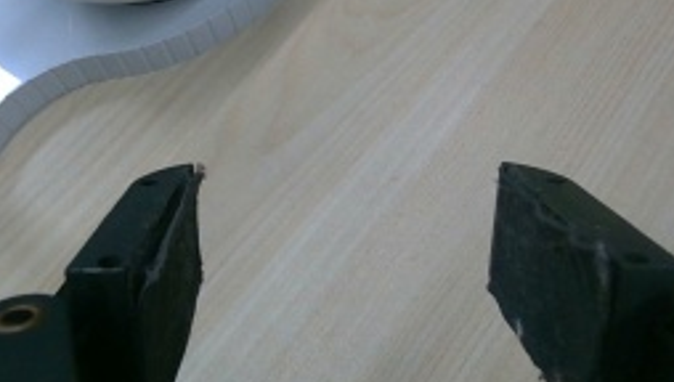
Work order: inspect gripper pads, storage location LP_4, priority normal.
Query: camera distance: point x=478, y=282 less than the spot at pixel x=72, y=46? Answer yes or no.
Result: Yes.
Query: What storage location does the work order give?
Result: LP_4
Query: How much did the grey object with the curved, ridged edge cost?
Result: Can't tell from the photo.
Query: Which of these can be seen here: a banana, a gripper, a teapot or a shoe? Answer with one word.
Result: Gripper
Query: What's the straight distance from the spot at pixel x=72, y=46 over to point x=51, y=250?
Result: Approximately 0.089 m.
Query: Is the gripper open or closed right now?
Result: It's open.
